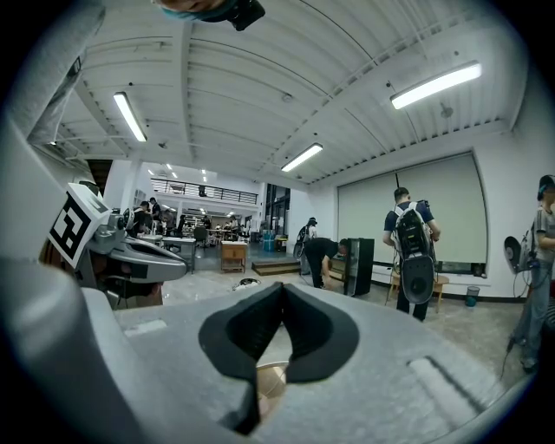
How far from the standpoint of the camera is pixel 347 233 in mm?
3522

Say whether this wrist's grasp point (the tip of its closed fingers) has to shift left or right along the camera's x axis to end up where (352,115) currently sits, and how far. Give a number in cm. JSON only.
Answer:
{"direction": "right", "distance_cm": 114.3}

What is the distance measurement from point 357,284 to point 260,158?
3.553 meters

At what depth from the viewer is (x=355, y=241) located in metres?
2.067

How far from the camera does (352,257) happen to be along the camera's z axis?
2072 millimetres

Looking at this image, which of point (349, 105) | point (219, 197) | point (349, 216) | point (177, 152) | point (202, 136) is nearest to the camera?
point (349, 105)

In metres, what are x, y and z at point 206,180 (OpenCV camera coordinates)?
(-3.249, -1.632, 5.090)

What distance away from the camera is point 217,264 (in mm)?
3266

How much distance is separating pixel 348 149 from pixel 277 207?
3713 mm

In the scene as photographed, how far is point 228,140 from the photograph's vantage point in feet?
8.027

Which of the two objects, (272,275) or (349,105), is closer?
(349,105)

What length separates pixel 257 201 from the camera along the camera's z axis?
18.599 feet

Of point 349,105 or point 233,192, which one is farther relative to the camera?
point 233,192

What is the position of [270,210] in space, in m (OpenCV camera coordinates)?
(-0.463, -0.354, 5.730)

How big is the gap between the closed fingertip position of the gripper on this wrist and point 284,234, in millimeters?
5566

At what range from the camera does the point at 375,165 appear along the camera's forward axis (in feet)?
8.694

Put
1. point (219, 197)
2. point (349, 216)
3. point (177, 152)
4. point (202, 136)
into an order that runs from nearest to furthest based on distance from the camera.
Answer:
point (202, 136) < point (177, 152) < point (349, 216) < point (219, 197)

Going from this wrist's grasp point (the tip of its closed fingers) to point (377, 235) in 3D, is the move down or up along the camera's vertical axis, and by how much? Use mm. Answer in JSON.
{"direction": "down", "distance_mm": 372}

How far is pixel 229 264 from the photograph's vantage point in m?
3.227

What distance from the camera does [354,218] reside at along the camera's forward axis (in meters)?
3.372

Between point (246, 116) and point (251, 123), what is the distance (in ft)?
0.592

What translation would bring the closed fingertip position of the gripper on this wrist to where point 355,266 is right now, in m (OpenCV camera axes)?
(1.294, 0.785, 1.883)

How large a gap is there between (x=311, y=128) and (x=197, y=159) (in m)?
2.980

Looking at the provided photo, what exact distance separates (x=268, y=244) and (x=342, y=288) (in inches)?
145.98

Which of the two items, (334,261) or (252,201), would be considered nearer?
(334,261)

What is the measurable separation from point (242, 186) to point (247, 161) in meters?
2.327

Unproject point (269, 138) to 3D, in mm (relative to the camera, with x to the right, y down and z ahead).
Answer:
(-249, -1637, 2408)
